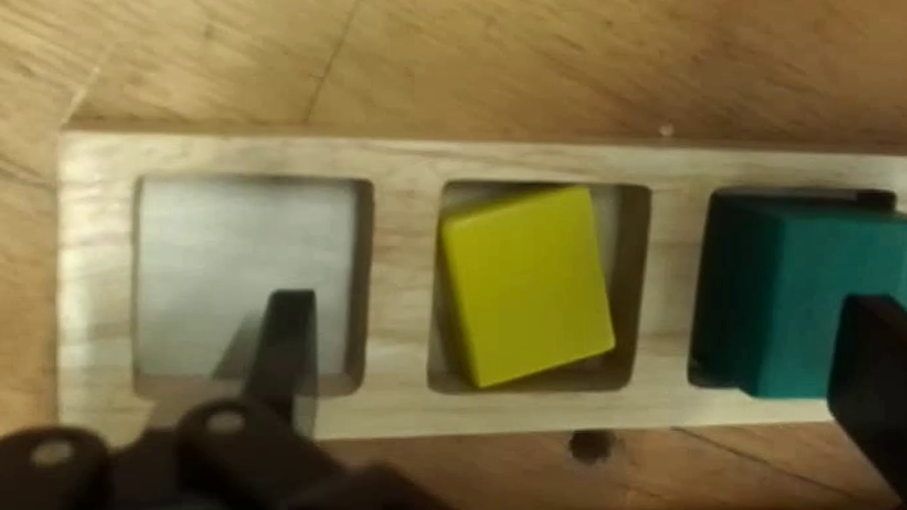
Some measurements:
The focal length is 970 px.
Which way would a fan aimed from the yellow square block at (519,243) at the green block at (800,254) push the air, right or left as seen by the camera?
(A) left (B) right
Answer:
(B)
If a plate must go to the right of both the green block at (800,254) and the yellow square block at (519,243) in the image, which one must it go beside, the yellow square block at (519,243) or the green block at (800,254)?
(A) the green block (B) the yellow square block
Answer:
(A)
